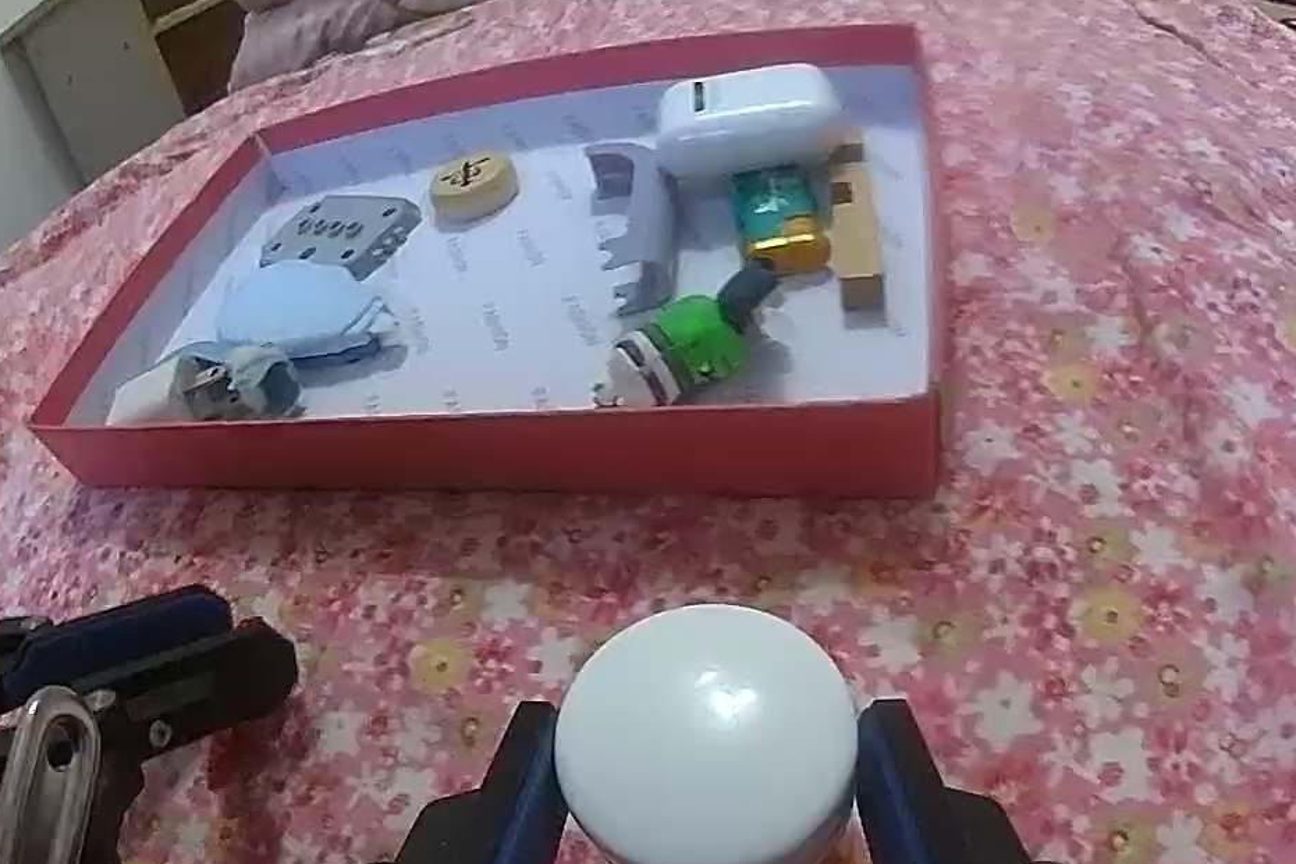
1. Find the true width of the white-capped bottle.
1.6 inches
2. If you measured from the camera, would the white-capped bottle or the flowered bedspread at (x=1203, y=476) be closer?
The white-capped bottle
